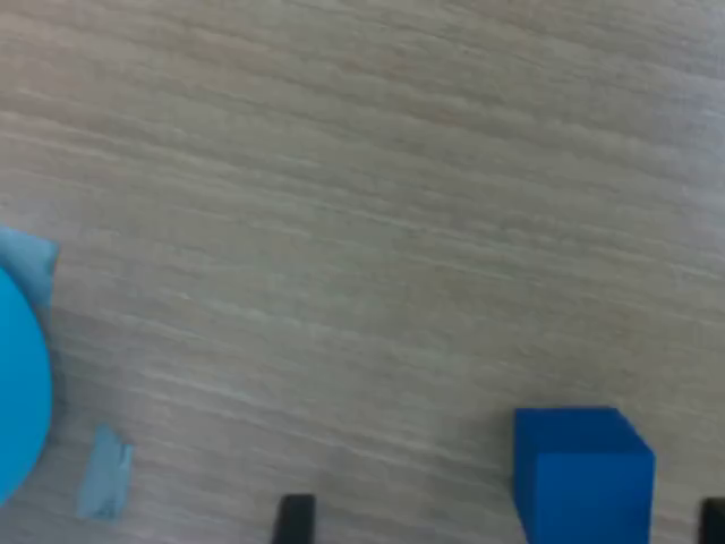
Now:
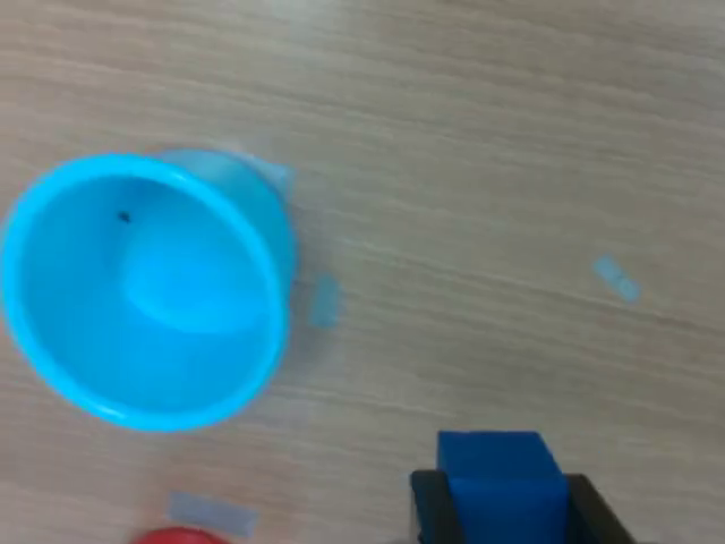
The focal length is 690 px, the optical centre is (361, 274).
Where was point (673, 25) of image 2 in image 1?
[709, 34]
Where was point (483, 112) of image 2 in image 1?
[388, 164]
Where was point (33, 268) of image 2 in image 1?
out of view
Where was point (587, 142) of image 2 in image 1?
[562, 223]
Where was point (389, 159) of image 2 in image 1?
[226, 234]
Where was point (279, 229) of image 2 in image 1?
out of view
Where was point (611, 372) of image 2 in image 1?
out of view
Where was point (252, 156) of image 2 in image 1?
out of view
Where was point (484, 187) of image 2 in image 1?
[389, 290]
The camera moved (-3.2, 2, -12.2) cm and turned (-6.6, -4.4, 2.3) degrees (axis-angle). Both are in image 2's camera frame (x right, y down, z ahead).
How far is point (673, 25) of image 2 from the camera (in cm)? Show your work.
In image 1: (709, 34)
Lens distortion: small
Without the rotation = (709, 34) rotated by (6.6, 4.4, -2.3) degrees = (786, -89)
Disparity in y = -89 − 25 = -114 px
Pixels from centre = -89 − 274 = -363 px
Depth = (focal length × move down − pixels from centre × move ahead) / disparity = (690 × 2 − (-363) × (-12.2)) / (-114) = (1380 − 4428.6) / (-114) = -3048.6 / (-114) = 26.7 cm
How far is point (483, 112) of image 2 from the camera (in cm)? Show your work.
In image 1: (388, 164)
Lens distortion: small
Without the rotation = (388, 164) rotated by (6.6, 4.4, -2.3) degrees = (437, 78)
Disparity in x = 437 − 483 = -46 px
Pixels from centre = 437 − 361 = 76 px
Depth = (focal length × move right − pixels from centre × move ahead) / disparity = (690 × (-3.2) − 76 × (-12.2)) / (-46) = (-2208 − (-927.2)) / (-46) = -1280.8 / (-46) = 27.8 cm
